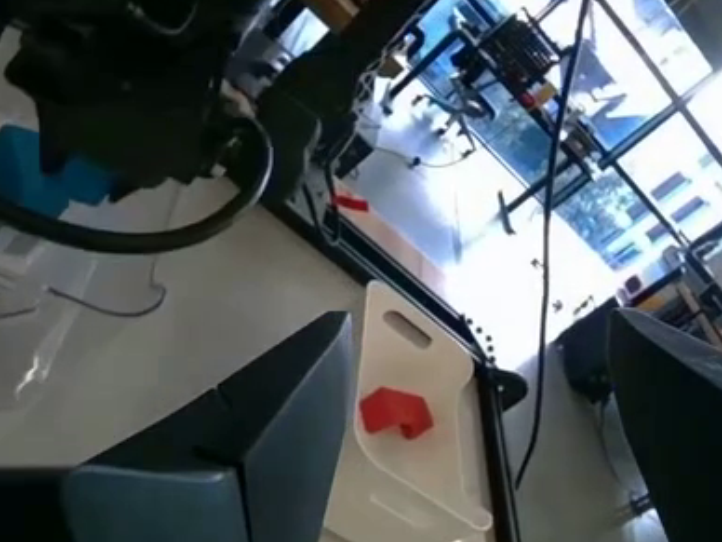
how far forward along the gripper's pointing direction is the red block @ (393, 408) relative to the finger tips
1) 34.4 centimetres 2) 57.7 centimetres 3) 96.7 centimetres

1

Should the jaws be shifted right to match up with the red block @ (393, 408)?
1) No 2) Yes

1

